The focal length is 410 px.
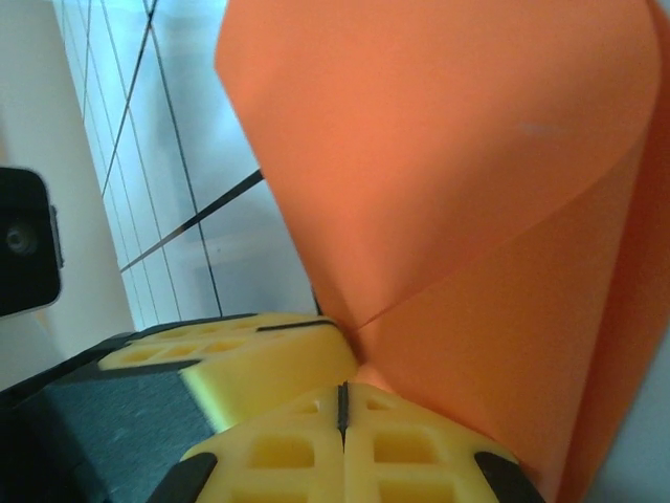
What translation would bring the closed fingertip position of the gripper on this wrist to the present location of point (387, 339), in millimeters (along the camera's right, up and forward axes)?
(10, 15, 2)

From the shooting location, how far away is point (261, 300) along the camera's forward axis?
0.524ft

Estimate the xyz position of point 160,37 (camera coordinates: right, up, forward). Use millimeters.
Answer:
(-82, 103, 194)

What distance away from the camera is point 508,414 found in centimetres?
7.3

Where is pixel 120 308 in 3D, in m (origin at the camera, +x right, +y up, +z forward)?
(-0.293, -0.072, 0.563)

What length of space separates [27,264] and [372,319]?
10.4 cm

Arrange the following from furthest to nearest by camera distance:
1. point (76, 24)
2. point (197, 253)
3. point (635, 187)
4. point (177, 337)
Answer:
point (76, 24), point (197, 253), point (177, 337), point (635, 187)

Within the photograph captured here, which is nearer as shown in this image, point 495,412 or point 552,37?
point 552,37

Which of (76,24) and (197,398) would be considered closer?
(197,398)

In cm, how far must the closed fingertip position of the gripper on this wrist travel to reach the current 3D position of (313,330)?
2.0

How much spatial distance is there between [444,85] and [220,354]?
0.240 ft

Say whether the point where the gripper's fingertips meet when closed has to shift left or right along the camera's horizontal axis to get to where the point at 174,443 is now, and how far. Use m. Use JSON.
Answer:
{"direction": "left", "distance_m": 0.036}

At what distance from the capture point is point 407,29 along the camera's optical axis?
0.075 m

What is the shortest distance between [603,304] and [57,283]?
14.9 cm

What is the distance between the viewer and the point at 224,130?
0.154 meters

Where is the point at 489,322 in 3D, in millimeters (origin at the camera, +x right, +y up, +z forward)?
(27, -12, 73)

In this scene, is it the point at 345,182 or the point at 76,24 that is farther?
the point at 76,24

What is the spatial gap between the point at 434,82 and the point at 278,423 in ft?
0.216

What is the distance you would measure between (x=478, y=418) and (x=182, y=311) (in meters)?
0.244

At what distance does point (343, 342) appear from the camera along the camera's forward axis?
107mm

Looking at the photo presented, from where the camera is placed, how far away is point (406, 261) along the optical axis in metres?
0.087

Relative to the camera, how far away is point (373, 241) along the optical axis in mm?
96

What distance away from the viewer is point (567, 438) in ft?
0.216

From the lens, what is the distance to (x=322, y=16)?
0.093 meters

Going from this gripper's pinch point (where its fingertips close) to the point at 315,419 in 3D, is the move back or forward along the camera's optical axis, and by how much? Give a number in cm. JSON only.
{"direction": "back", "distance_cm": 1.9}

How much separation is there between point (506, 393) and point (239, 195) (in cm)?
11.6

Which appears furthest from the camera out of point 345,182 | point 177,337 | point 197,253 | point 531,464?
point 197,253
